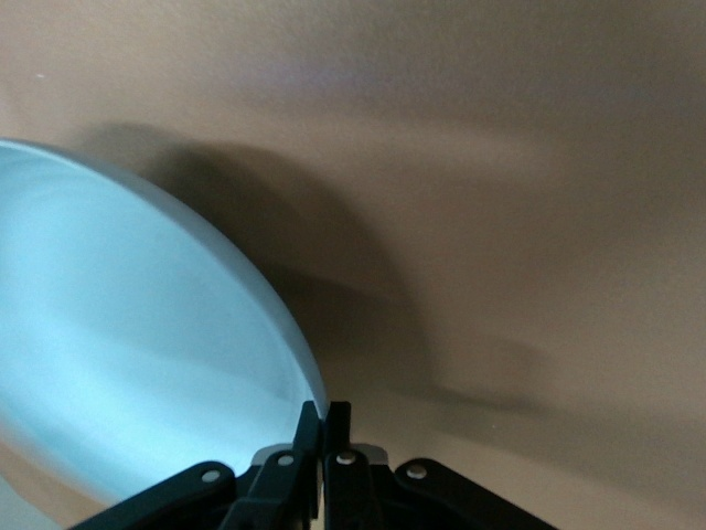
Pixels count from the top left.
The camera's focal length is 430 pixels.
1. Locate a blue plate and estimate the distance from the camera (cm). (Use "None" if it's out of view.)
(145, 352), 18.1 cm
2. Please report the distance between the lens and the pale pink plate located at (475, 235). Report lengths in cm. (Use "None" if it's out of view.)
None
3. Depth reading at point (425, 229) (cm)?
~13.3 cm.
